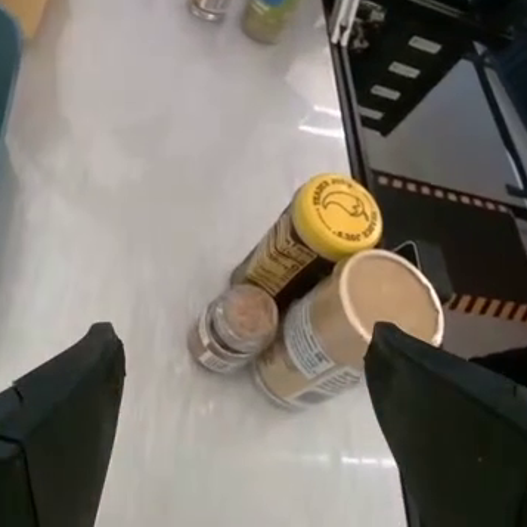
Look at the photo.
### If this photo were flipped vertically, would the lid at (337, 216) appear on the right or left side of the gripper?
right

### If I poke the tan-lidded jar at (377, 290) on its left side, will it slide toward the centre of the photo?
no

